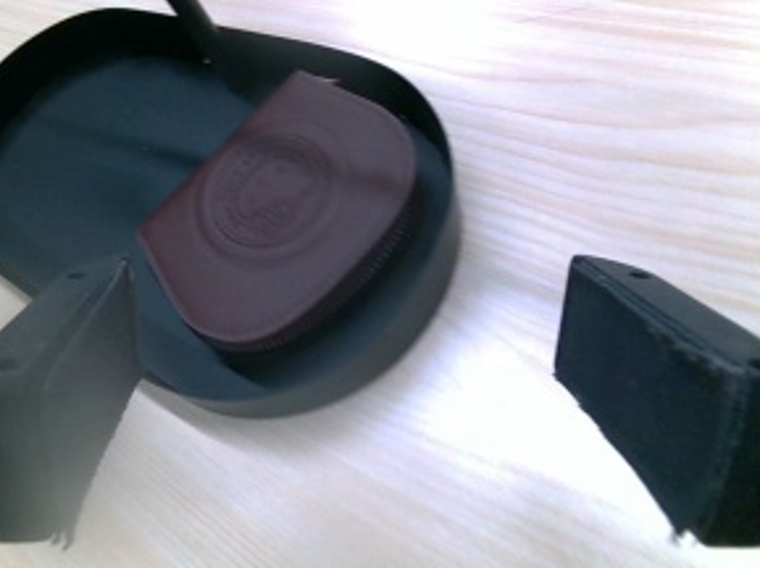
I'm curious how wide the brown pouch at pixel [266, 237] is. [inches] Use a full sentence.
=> The width of the brown pouch at pixel [266, 237] is 4.1 inches.
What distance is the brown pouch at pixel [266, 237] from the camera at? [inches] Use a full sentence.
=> The picture puts the brown pouch at pixel [266, 237] at a depth of 8.2 inches.
